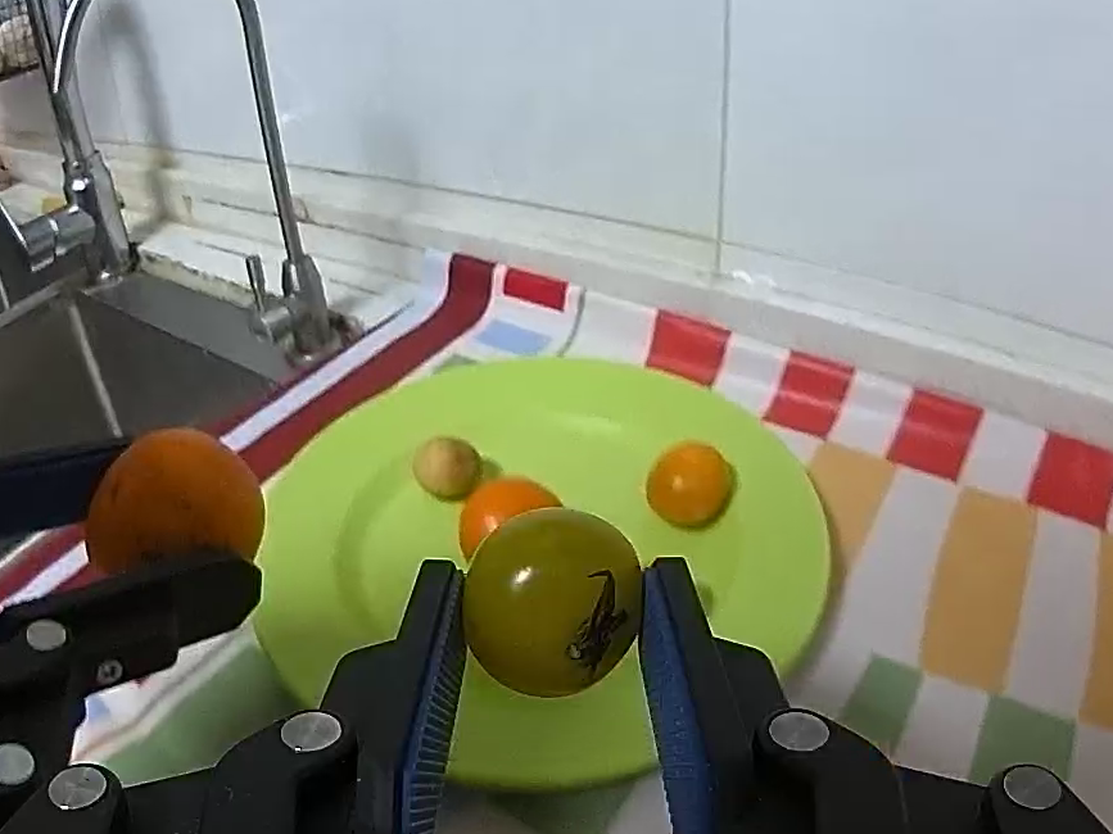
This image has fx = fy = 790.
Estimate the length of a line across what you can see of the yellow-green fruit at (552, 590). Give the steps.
True span ≈ 2.8 cm
Opposite edges: (552, 508), (552, 696)
Span in the image = 696 − 508 = 188 px
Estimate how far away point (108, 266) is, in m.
0.582
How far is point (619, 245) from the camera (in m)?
0.426
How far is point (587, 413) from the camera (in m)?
0.357
